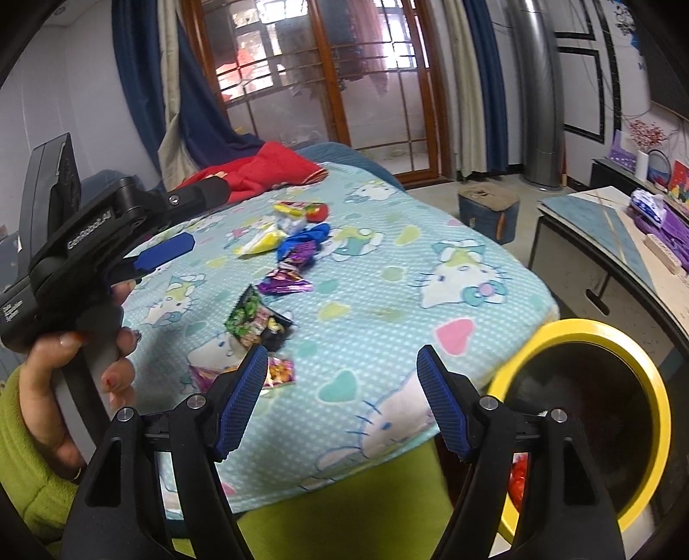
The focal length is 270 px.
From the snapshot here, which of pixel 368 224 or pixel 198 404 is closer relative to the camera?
pixel 198 404

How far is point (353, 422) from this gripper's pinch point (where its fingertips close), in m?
0.067

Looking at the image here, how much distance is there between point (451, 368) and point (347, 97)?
196.3 centimetres

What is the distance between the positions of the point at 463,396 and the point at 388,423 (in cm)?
10.4

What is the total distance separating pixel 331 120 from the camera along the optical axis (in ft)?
5.299

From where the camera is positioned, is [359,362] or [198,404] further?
[359,362]

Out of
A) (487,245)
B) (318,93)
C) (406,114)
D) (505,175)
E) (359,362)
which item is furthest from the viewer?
(505,175)

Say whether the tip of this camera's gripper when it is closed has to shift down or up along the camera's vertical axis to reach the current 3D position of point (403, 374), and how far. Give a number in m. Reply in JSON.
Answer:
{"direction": "down", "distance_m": 0.029}

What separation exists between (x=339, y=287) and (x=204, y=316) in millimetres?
160

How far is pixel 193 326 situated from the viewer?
0.264m

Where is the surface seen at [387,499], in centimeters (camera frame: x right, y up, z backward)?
(3.8, -18.1, -16.3)

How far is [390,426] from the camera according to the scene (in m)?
0.162

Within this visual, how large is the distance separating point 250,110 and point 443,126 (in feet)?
4.797

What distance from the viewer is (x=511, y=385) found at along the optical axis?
21.9 centimetres

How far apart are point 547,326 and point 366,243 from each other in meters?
0.248

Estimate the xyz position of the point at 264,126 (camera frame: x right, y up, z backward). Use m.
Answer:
(-0.542, 1.085, -1.555)

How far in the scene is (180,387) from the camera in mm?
198

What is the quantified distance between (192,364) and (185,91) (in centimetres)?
161.6

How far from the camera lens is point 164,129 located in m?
1.026

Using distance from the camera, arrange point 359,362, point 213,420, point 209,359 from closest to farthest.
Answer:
point 213,420
point 359,362
point 209,359

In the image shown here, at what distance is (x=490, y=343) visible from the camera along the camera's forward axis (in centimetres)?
18.3

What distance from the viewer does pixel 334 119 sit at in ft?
5.228

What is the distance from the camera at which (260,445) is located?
0.152 m

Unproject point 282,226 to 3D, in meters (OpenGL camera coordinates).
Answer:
(-0.077, 0.073, -0.332)

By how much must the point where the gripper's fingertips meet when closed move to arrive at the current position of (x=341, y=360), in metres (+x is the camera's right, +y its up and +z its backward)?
(-0.002, -0.022, -0.064)

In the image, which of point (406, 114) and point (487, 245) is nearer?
point (487, 245)

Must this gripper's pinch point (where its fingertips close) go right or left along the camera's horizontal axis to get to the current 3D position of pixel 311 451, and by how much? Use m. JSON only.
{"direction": "left", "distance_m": 0.022}
